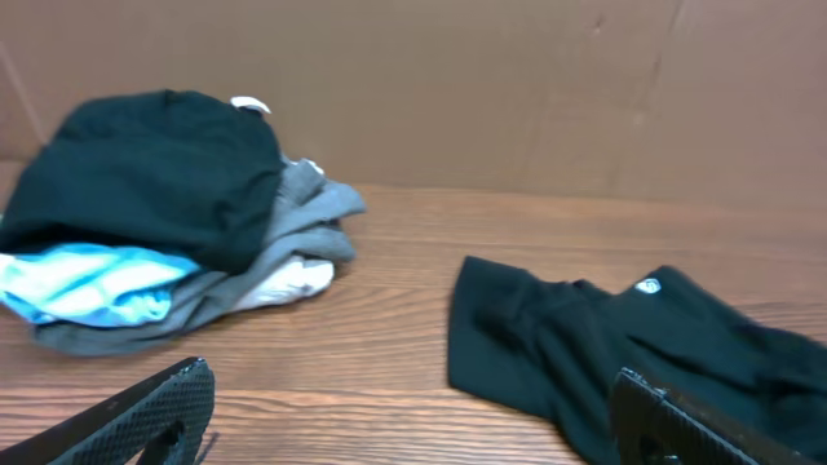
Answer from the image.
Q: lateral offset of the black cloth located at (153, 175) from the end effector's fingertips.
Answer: Left by 7.5 in.
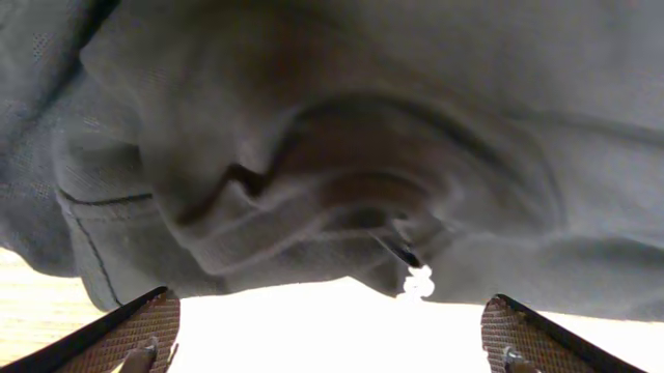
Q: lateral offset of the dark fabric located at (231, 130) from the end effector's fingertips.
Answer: Left by 1.3 in.
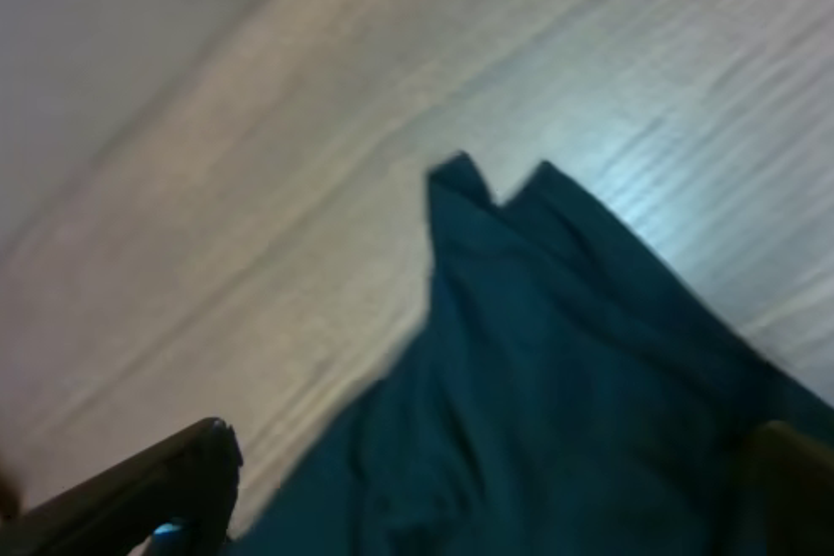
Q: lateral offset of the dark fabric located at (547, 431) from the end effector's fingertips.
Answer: Right by 1.2 in.
